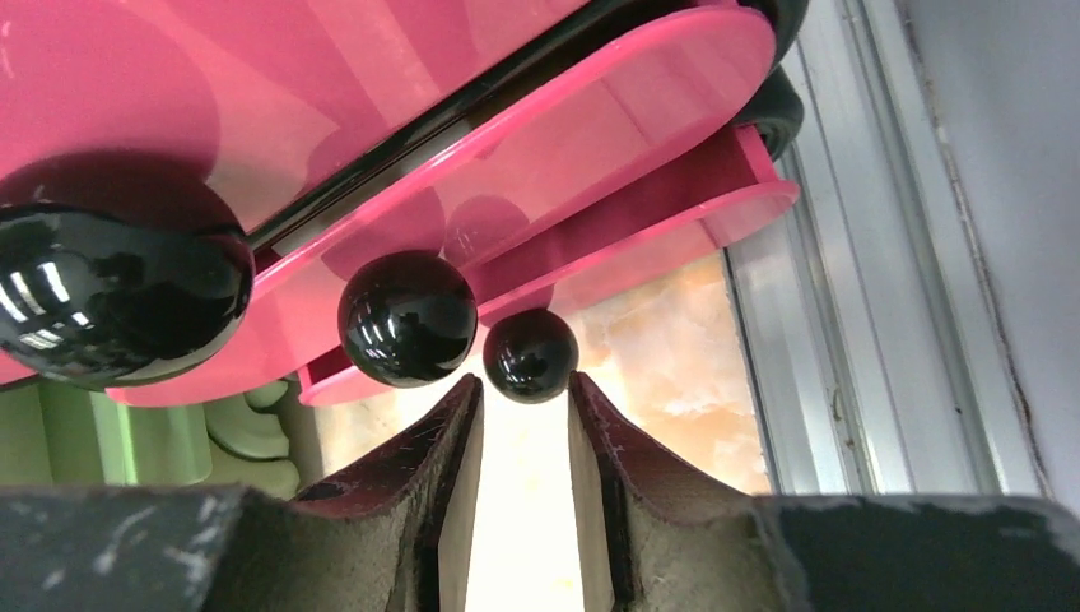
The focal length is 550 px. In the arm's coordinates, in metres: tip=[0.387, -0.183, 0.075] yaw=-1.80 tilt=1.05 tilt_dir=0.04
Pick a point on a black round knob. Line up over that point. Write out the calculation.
Black round knob: at (406, 311)
Spot straight below the gripper: (538, 385)
Gap right in the picture ≈ 0.000 m
Gap up in the picture ≈ 0.014 m
Picture right, in the arm's axes = (cos(yaw), sin(yaw)) = (cos(-1.80), sin(-1.80)) = (-0.227, -0.974)
Picture up, in the arm's axes = (-sin(yaw), cos(yaw)) = (0.974, -0.227)
Move = gap right × picture right + gap up × picture up = 0.000 × (-0.227, -0.974) + 0.014 × (0.974, -0.227) = (0.014, -0.003) m
New position = tip + move = (0.387, -0.183) + (0.014, -0.003) = (0.401, -0.186) m
Distance to move = √(0.014² + (-0.003)²) = 0.014 m
Lined up before moving (within 0.02 m)? 0.014 < 0.02, so yes
